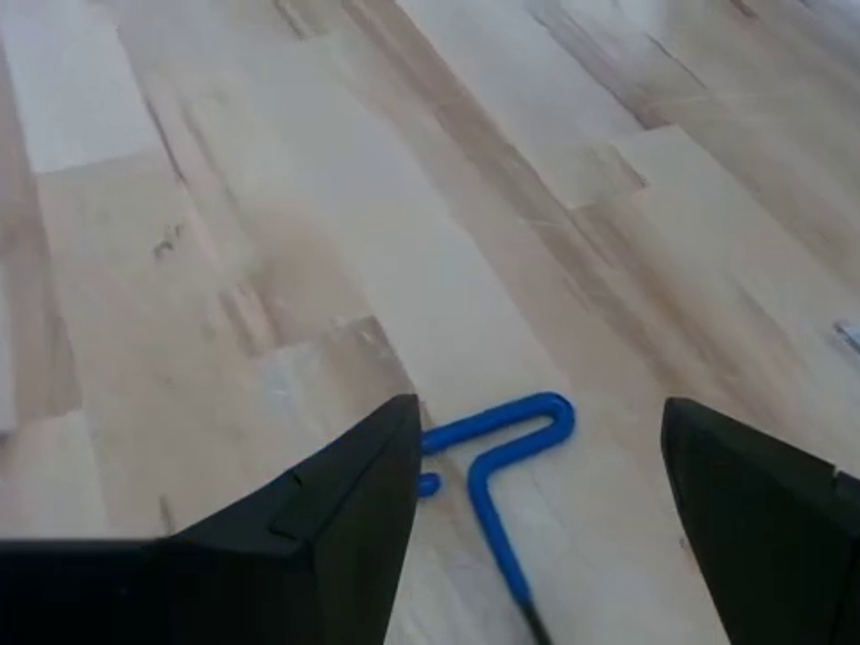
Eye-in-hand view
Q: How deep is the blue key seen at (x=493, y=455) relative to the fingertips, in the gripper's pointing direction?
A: 5 cm
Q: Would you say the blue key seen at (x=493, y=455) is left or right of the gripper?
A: Left
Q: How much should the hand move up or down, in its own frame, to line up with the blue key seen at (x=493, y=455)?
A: Down: 4 cm
